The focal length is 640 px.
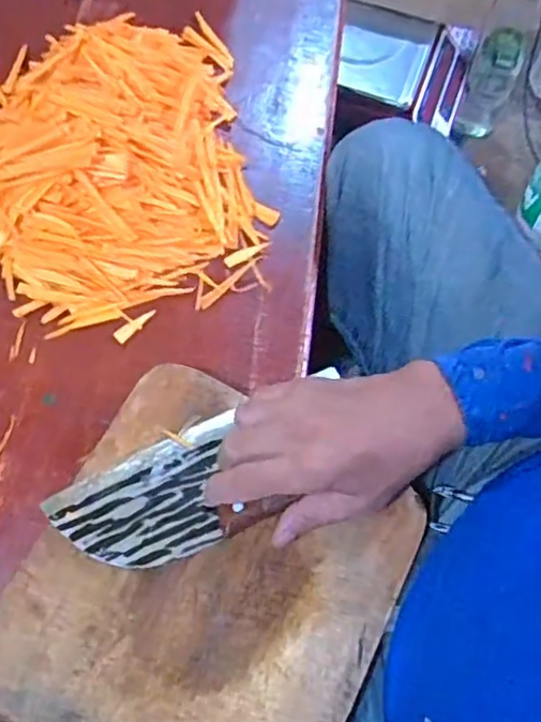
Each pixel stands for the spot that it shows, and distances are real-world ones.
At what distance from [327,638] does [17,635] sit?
202mm

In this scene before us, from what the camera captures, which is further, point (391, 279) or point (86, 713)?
point (391, 279)

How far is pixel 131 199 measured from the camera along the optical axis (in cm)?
53.8

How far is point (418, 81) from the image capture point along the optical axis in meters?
0.970

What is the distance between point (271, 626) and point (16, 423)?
247 millimetres

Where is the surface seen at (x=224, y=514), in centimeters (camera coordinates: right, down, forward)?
(-3.2, 10.4, 43.6)

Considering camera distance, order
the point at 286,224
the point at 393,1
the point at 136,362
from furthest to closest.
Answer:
the point at 393,1 > the point at 286,224 > the point at 136,362

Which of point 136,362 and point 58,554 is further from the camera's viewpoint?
point 136,362

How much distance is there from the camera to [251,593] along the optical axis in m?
0.434

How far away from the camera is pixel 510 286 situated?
53.0 centimetres

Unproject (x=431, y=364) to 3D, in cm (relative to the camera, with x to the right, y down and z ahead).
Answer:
(10.5, 0.2, 43.0)

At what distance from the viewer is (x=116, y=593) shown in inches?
16.85

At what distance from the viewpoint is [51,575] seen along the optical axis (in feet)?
1.406

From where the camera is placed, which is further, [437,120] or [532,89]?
[532,89]

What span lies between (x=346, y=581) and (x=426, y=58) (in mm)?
833

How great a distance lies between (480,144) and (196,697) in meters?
1.066

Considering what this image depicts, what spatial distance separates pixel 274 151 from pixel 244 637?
428mm

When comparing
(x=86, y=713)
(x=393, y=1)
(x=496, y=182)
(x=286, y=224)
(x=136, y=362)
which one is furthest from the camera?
(x=496, y=182)

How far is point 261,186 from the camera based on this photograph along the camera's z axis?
593 mm

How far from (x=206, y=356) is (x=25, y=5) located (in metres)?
0.449

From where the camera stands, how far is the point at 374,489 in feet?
1.339

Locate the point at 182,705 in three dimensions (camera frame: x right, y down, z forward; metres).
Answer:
(-0.056, 0.217, 0.405)

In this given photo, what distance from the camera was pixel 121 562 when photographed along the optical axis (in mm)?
422
